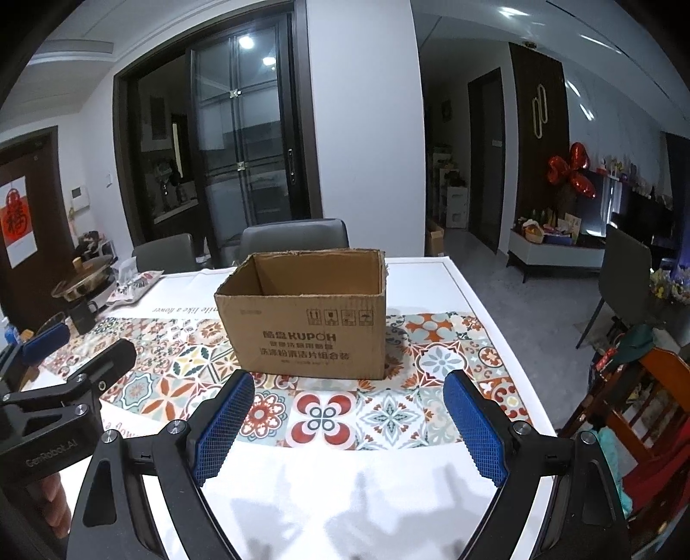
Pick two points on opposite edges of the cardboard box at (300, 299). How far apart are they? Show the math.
True size ≈ 20.4 cm
Edge pixels: (300, 251), (300, 376)
Apparent size = 376 - 251 = 125 px
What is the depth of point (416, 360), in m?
0.41
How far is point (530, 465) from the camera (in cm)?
5.2
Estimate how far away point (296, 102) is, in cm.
120.2
